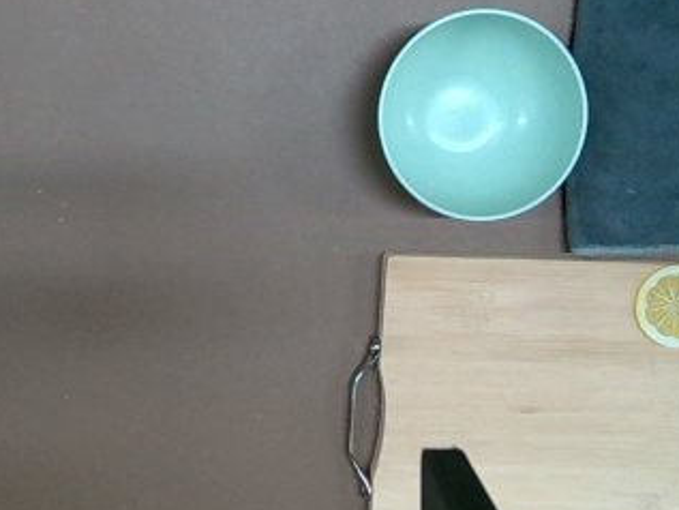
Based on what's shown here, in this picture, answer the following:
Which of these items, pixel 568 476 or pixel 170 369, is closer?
pixel 170 369

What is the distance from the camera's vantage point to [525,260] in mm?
595

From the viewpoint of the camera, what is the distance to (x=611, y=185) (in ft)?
1.97

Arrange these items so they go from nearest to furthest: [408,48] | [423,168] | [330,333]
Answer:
[408,48], [423,168], [330,333]

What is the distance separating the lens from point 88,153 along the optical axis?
548mm

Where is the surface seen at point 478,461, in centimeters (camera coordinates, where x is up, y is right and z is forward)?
(-14.3, 9.5, 61.6)

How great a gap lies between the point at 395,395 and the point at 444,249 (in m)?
0.11

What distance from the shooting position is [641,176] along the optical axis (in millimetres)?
603

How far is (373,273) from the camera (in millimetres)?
593

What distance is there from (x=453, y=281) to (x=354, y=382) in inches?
3.88

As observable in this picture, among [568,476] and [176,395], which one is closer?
[176,395]

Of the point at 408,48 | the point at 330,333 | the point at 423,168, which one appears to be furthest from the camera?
the point at 330,333

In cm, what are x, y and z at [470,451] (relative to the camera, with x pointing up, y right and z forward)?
(-13.5, 8.9, 61.4)

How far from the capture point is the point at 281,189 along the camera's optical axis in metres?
0.57

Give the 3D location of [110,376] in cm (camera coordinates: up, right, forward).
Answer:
(-8.5, -16.1, 58.0)

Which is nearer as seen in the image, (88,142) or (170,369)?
(88,142)

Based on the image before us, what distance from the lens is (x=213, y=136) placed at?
0.56m

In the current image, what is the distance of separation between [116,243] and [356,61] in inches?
8.16

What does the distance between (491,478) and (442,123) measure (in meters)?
0.25

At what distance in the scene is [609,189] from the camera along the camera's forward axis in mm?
602

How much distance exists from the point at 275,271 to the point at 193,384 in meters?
0.10

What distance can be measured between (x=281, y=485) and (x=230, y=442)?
0.05m

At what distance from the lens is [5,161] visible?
54.1cm
